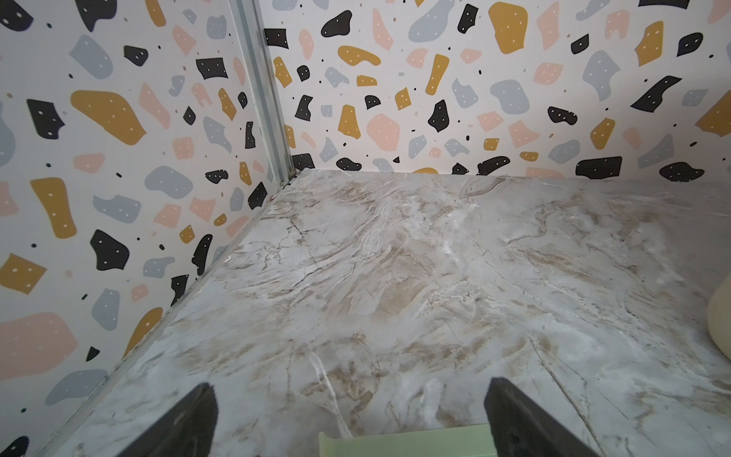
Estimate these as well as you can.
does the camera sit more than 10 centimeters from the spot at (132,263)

Yep.

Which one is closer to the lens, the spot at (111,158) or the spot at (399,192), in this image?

spot at (111,158)

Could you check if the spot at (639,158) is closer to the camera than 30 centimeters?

Nope.

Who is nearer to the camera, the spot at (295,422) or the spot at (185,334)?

spot at (295,422)

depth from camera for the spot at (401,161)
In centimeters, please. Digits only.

50.7

